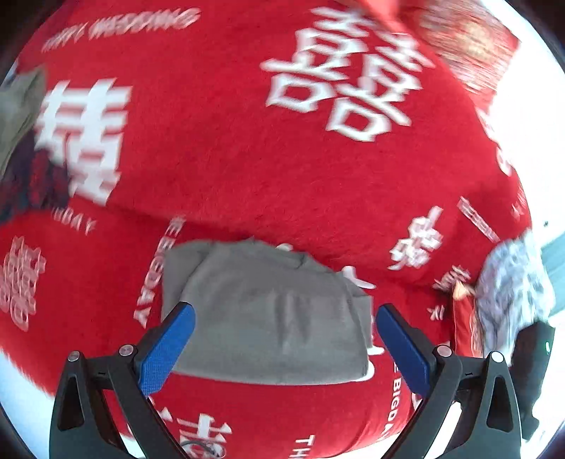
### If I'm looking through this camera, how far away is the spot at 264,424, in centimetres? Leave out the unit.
29.3

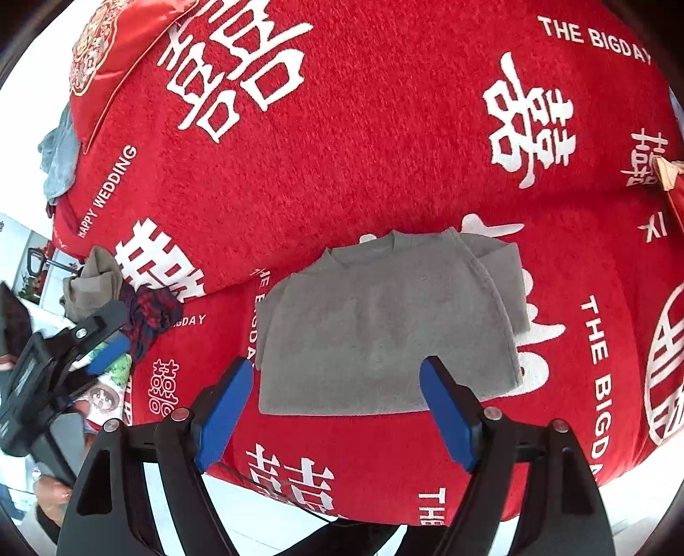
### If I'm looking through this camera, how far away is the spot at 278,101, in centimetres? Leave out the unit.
29.0

